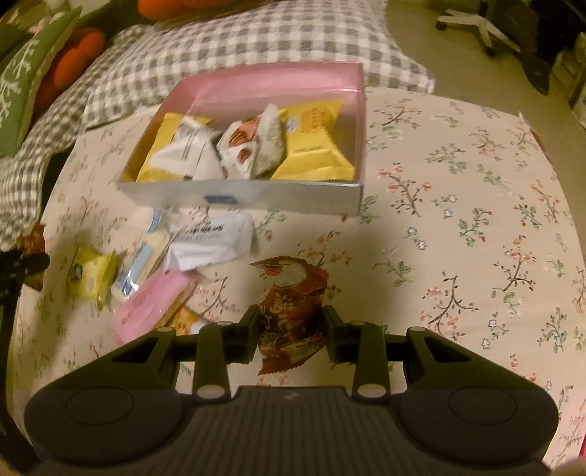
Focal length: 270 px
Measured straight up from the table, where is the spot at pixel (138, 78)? About 2.1in
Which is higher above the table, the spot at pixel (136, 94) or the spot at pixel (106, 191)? The spot at pixel (136, 94)
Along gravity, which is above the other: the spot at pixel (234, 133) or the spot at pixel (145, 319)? The spot at pixel (234, 133)
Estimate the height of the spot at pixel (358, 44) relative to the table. About 1.9in
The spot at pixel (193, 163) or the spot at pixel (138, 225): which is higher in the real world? The spot at pixel (193, 163)
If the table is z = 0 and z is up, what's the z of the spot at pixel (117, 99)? About 1.4in
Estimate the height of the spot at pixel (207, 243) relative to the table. About 1.3in
